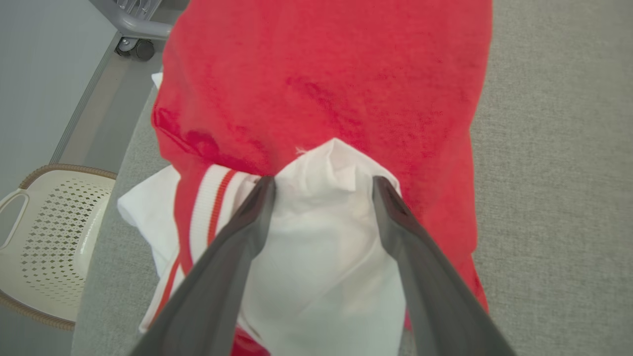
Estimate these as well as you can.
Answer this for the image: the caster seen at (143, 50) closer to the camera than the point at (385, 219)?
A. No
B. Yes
A
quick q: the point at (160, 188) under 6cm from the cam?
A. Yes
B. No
B
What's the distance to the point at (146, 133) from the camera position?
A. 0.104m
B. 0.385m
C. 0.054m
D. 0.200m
D
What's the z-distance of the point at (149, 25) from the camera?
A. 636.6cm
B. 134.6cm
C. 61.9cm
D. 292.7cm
C
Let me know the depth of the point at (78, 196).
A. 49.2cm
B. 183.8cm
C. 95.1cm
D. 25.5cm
A
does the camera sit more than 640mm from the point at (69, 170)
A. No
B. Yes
A
